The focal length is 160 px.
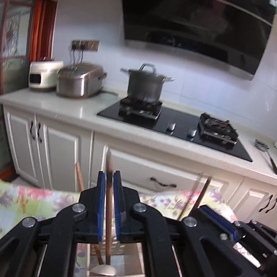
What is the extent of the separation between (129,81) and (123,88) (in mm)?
373

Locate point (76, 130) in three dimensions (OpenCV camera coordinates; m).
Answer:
(-0.298, -0.037, 0.743)

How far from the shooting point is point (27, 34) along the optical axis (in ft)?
3.12

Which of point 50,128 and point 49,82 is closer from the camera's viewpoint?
point 50,128

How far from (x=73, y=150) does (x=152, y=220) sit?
808 millimetres

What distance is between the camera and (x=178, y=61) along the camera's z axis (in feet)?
3.33

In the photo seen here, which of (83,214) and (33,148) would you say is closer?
(83,214)

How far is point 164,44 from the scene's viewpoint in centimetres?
89.0

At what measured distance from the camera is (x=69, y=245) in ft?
0.17

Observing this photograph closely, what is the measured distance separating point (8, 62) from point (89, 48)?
69.8 centimetres

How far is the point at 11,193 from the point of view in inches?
13.40

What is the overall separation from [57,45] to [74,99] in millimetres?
711

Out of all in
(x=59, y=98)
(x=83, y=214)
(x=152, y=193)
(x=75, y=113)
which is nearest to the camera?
(x=83, y=214)

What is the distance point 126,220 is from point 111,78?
1.22 m

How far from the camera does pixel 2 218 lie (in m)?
0.27

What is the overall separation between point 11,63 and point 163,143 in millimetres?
1320

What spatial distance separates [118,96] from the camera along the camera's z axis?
3.615ft

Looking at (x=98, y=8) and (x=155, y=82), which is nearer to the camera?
(x=155, y=82)

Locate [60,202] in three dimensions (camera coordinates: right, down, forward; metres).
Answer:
(-0.206, 0.179, 0.382)

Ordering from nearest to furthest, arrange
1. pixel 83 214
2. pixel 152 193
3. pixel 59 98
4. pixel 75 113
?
pixel 83 214, pixel 75 113, pixel 152 193, pixel 59 98

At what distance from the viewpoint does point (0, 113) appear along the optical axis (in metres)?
0.98

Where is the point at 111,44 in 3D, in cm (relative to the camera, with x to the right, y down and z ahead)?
(-17.6, -70.6, 106.0)

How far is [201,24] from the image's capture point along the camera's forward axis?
70.5cm
